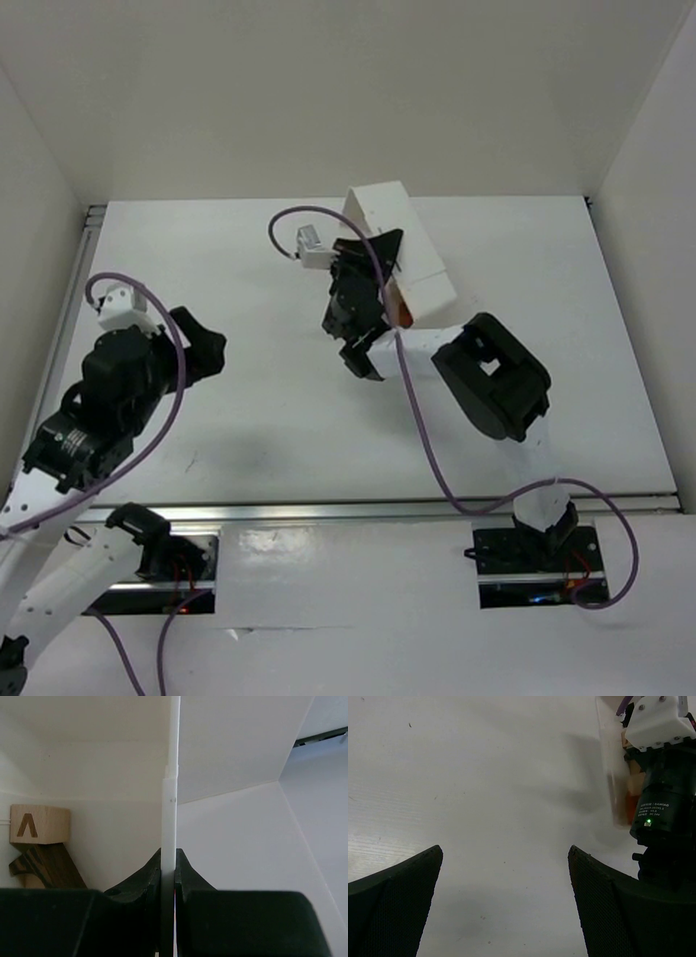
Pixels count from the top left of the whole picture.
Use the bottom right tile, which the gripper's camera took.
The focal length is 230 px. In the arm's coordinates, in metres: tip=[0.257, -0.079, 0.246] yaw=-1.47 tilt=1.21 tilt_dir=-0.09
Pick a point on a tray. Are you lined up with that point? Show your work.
Tray: at (609, 770)
Going straight down, the gripper lands at: (442, 871)
Offset right in the image ~ 0.243 m
Offset up in the image ~ 0.175 m
Image right, in the arm's axes = (cos(yaw), sin(yaw)) = (cos(-1.47), sin(-1.47)) = (0.101, -0.995)
Image up, in the arm's axes = (-sin(yaw), cos(yaw)) = (0.995, 0.101)
Move = offset right * image right + offset up * image up = 0.243 * (0.101, -0.995) + 0.175 * (0.995, 0.101) = (0.199, -0.224) m
Target = tip + move = (0.257, -0.079) + (0.199, -0.224) = (0.456, -0.303) m
Distance to move = sqrt(0.199**2 + (-0.224)**2) = 0.300 m
Lined up (within 0.02 m)? 0.300 >= 0.02, so no
